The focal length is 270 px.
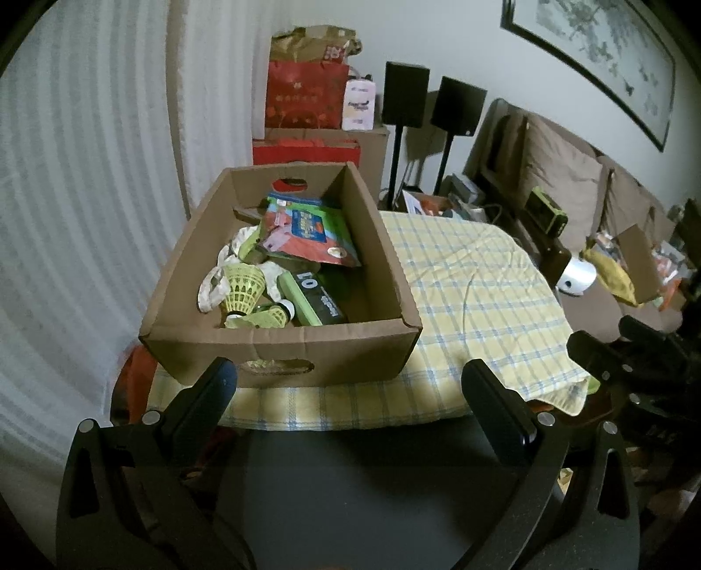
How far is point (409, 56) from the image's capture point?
790 millimetres

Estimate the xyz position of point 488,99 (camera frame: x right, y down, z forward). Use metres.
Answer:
(0.632, -0.821, 0.889)

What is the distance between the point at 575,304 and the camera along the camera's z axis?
0.659 metres

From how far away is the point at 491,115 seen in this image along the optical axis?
93.5cm

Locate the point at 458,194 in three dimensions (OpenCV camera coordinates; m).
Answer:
(0.495, -0.394, 1.098)

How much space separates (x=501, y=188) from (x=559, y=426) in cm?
102.3

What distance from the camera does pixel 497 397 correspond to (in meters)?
0.075

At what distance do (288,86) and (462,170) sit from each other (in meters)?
0.928

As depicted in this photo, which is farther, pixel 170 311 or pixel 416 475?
pixel 170 311

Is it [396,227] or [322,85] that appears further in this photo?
[322,85]

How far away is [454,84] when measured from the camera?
746mm

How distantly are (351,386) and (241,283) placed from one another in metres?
0.166

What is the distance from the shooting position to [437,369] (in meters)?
0.277

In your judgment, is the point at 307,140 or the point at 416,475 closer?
the point at 416,475

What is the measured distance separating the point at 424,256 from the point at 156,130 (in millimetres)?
473

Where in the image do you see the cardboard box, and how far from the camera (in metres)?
(281, 347), 0.190 metres

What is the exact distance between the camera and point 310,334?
193 mm

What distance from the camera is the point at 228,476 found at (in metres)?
0.173
